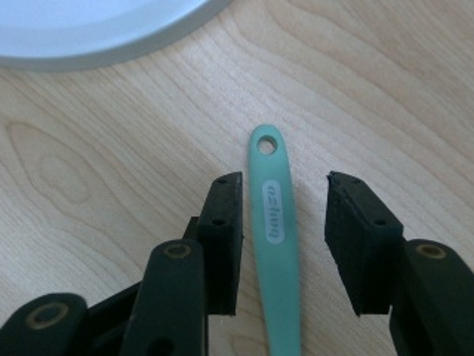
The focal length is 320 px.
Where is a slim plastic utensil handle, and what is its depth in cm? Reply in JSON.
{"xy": [276, 241], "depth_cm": 12.7}
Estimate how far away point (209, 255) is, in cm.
7.4
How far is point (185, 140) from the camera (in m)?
0.134
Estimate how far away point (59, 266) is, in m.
0.130
